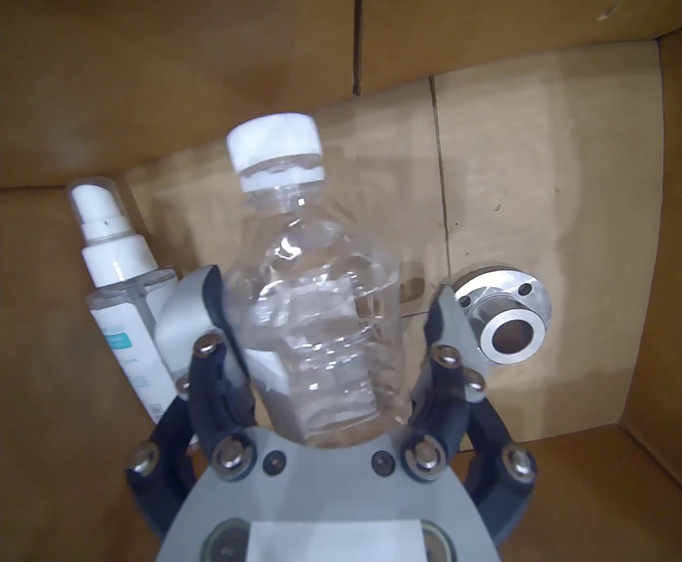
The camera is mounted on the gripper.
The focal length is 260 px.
**Question:** What is the depth value of the surface at (x=196, y=372) (mm)?
**Answer:** 76 mm

**Question:** Is it the surface at (x=402, y=465) or the surface at (x=480, y=396) that's farther from the camera?
**Answer:** The surface at (x=480, y=396)

**Question:** distance camera the surface at (x=457, y=428)
I need it in mm.
**Answer:** 67 mm

